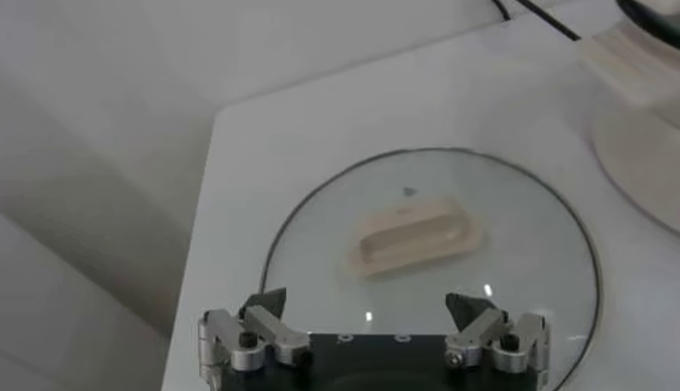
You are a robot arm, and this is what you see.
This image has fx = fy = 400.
Input: Note to self: check how much farther the spot at pixel x=132, y=193 is from the camera than the spot at pixel x=493, y=240.
A) 499 mm
B) 338 mm
Output: B
Input: How far away does the spot at pixel x=581, y=205 sit from the point where this was shot?
A) 329 mm
B) 159 mm
C) 683 mm
Output: A
Input: Can you estimate how far the spot at pixel x=240, y=244 is from the spot at pixel x=169, y=115?
A) 1034 mm
B) 283 mm
C) 671 mm
D) 435 mm
Output: B
